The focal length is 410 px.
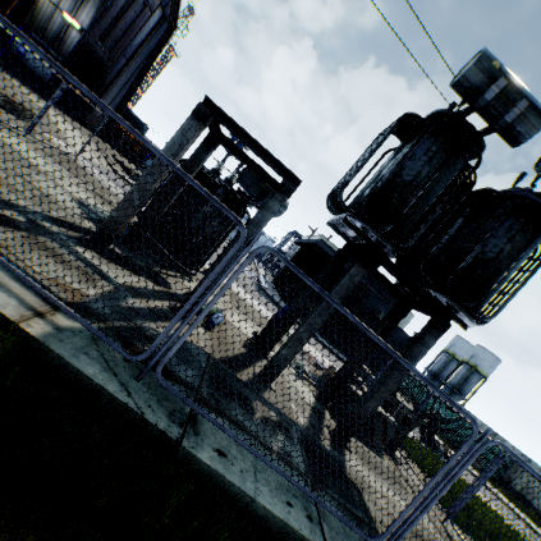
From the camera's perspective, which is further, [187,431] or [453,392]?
[453,392]

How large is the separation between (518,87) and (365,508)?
778 centimetres

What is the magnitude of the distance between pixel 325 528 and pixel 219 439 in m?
1.68

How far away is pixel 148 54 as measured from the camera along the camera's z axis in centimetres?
3470

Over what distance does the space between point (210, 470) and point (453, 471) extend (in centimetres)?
304

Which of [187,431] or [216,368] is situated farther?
[216,368]

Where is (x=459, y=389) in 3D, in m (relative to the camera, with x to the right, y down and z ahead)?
(27.90, 17.68, 58.71)

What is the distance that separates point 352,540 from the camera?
499 centimetres

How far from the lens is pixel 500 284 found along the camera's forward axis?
8.71 metres

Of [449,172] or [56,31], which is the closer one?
[449,172]

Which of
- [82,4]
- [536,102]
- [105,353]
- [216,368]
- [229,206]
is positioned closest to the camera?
[105,353]

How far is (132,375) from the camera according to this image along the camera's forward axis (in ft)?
15.4

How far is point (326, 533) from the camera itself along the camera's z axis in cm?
466

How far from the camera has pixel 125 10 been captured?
2820 cm

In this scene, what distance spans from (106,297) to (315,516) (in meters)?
4.26

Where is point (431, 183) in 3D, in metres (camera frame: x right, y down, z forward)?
(3.26, -1.72, 8.33)

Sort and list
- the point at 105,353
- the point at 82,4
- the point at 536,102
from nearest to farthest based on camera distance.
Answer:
1. the point at 105,353
2. the point at 536,102
3. the point at 82,4

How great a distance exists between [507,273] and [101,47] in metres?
29.6

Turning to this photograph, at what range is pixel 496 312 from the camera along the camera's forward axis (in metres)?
8.45

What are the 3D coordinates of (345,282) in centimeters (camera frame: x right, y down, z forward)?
(157, 27, 843)

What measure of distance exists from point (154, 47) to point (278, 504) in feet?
124

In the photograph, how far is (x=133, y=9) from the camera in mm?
28670

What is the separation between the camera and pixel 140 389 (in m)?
4.53
